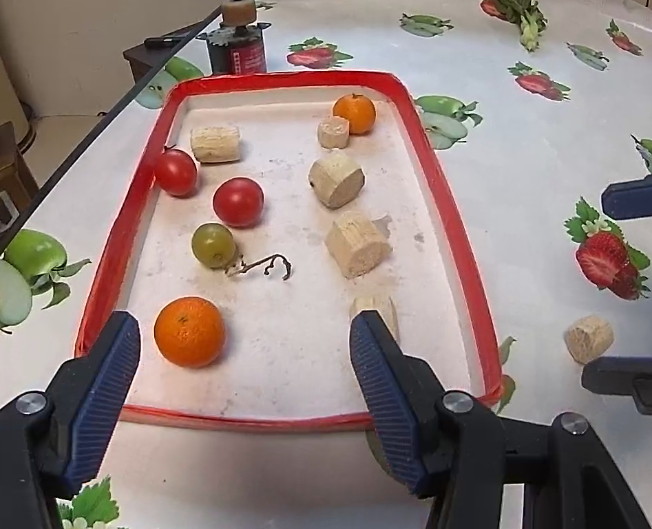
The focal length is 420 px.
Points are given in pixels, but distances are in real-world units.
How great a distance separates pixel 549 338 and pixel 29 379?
0.303 metres

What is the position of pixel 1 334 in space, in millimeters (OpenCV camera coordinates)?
(-195, 51, 203)

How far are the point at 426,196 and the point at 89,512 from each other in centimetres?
28.6

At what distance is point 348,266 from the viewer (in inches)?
9.62

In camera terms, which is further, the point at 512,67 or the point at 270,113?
the point at 512,67

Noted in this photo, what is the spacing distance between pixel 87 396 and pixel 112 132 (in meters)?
0.308

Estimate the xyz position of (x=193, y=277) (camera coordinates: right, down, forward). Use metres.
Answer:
(-0.079, 0.009, 0.248)

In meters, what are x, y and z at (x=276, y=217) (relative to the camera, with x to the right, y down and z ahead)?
(-0.033, -0.031, 0.282)

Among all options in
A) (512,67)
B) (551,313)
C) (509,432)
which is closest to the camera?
(509,432)

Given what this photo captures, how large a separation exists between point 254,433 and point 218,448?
19 mm

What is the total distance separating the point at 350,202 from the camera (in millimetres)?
292

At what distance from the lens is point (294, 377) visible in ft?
0.698

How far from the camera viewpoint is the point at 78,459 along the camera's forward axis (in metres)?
0.066

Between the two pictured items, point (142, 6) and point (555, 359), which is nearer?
point (555, 359)

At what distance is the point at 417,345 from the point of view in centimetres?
22.6

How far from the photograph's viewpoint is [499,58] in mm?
463

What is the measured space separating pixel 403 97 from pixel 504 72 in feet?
0.624

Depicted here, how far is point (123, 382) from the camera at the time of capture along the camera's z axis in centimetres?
9.9

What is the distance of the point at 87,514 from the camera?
0.506ft

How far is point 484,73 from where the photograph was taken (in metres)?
0.429

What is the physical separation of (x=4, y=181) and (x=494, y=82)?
3.368ft

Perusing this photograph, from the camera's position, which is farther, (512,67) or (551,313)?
(512,67)

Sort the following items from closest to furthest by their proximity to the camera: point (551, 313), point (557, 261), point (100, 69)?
point (551, 313) < point (557, 261) < point (100, 69)
